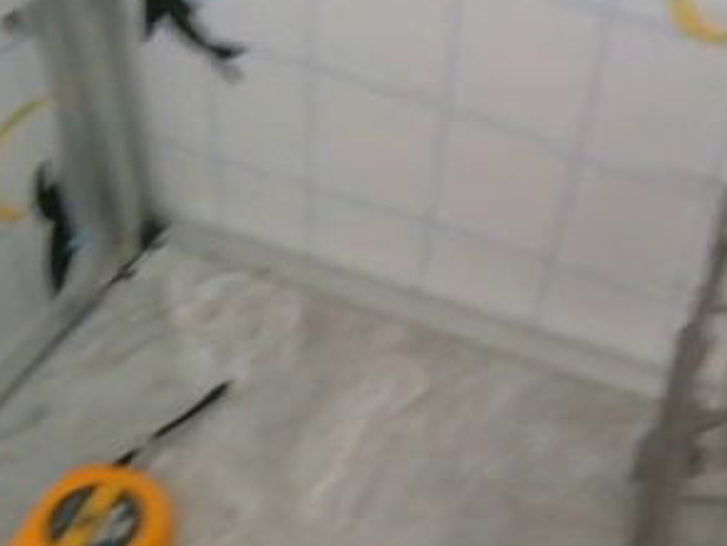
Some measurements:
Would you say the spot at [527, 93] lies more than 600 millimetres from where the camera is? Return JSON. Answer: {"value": false}
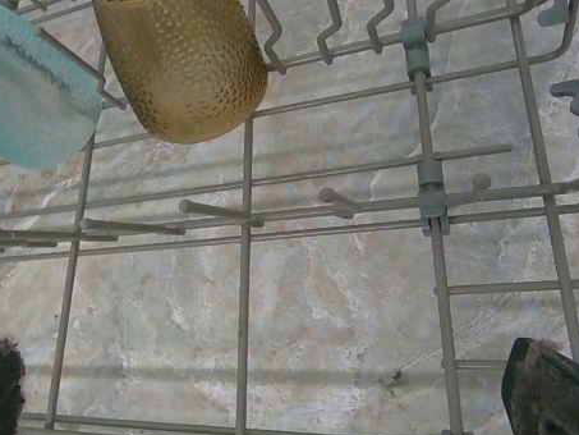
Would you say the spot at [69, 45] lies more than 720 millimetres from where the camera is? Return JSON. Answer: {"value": false}
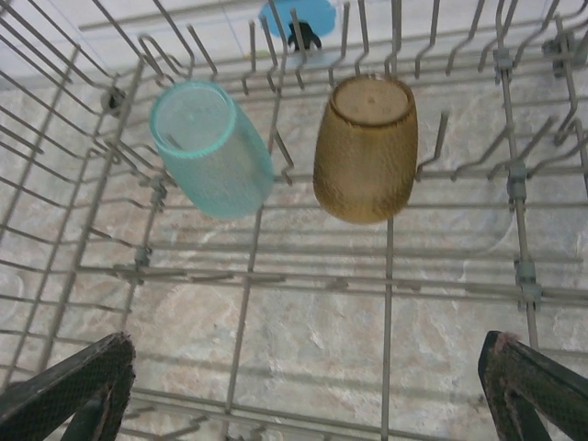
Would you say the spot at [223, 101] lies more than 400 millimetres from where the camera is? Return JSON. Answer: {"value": false}
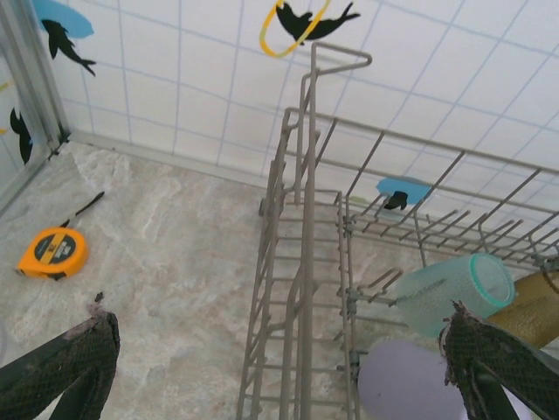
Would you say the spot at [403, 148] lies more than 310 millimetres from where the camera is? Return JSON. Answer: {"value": true}
